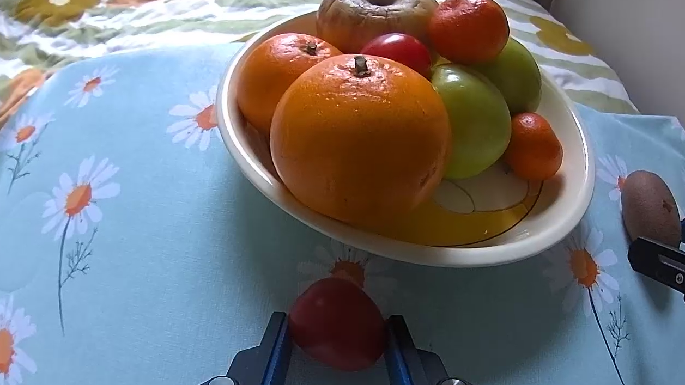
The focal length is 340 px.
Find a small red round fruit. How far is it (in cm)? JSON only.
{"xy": [337, 322], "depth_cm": 10.6}
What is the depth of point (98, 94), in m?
0.197
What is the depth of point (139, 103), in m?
0.189
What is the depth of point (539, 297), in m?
0.137
